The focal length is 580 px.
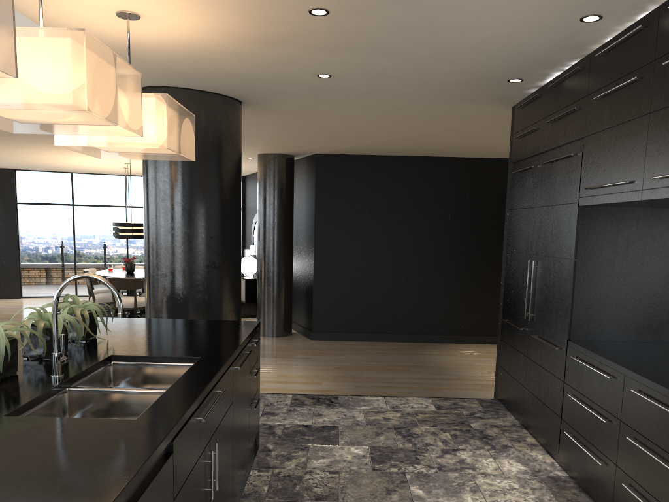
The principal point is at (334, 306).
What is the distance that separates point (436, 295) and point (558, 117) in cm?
491

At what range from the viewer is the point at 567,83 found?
3.66 meters

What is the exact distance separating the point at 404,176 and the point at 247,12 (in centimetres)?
568

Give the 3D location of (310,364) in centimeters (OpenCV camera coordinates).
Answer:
(-30, 72, 714)

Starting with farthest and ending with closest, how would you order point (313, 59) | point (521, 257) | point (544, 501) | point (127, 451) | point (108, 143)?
1. point (521, 257)
2. point (313, 59)
3. point (544, 501)
4. point (108, 143)
5. point (127, 451)

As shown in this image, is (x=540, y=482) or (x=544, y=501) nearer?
(x=544, y=501)

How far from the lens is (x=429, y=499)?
10.4 feet

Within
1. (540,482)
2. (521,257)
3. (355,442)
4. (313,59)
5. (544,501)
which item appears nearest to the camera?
(544,501)

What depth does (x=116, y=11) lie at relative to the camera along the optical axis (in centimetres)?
290

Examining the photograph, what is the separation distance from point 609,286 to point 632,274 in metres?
0.15

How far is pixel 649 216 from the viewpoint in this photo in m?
3.45

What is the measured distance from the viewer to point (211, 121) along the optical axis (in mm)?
4660

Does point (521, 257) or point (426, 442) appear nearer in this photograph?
point (426, 442)

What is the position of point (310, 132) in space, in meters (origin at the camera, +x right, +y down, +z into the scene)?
(-0.27, -1.95, 6.48)

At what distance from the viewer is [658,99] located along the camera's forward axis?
2.61m

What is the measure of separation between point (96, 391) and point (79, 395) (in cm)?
7

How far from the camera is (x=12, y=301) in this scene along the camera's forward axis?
12.0m

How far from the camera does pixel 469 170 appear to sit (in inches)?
328

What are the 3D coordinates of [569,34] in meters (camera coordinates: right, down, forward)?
(1.26, -1.45, 3.08)

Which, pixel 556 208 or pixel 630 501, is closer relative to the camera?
pixel 630 501

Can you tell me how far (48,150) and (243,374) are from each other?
730cm

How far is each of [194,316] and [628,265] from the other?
3226mm

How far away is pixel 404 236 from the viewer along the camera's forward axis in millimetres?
8463
